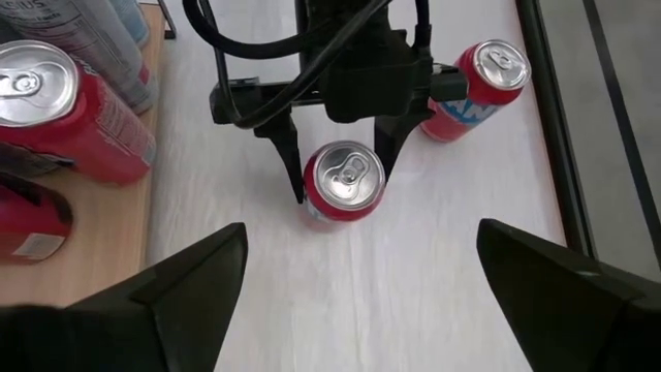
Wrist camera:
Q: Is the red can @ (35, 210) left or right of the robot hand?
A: Left.
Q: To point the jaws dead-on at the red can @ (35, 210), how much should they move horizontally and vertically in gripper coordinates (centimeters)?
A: Left by 21.9cm and down by 4.4cm.
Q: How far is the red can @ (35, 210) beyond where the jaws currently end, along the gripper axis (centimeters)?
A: 12.0cm.
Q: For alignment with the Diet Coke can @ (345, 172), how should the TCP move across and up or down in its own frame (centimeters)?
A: Right by 0.2cm and down by 2.5cm.
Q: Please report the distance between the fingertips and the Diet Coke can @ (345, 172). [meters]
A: 0.154m.
